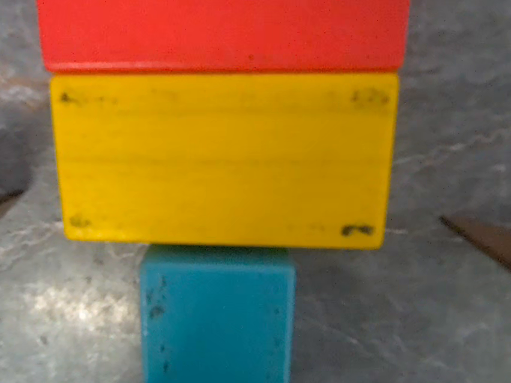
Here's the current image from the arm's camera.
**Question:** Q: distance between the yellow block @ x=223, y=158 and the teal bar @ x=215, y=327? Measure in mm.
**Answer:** 29mm

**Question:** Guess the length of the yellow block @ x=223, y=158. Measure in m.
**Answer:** Estimated 0.058m.

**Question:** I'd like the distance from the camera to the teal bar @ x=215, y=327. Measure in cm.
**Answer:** The teal bar @ x=215, y=327 sits about 7.5cm away.

